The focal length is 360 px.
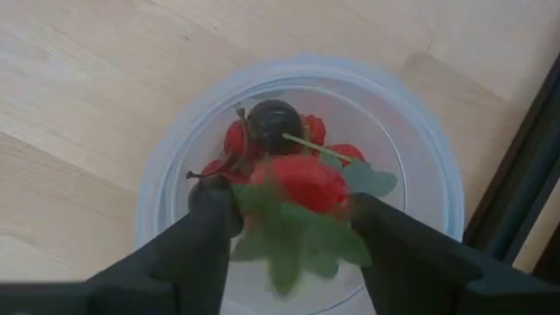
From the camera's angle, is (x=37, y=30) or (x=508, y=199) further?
(x=508, y=199)

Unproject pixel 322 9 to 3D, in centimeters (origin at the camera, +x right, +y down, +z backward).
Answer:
(2.2, -7.7, -18.8)

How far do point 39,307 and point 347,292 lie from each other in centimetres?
19.0

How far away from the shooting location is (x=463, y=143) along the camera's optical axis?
0.210 m

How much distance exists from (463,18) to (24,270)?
10.57 inches

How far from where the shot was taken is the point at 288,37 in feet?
0.615

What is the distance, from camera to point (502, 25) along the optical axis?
20.5cm

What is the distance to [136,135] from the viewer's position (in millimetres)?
181

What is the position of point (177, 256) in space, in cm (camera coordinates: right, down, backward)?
(-1.9, 1.8, -6.5)

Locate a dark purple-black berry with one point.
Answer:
(272,121)

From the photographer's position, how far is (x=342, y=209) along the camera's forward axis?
0.101 meters

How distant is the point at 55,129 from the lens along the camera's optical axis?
175 mm

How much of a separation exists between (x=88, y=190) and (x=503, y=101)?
23.2 centimetres

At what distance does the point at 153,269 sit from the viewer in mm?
60

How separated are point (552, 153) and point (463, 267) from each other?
18.4 cm

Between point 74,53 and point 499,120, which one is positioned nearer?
point 74,53

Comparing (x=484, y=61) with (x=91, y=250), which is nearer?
(x=91, y=250)

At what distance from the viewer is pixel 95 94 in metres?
0.176
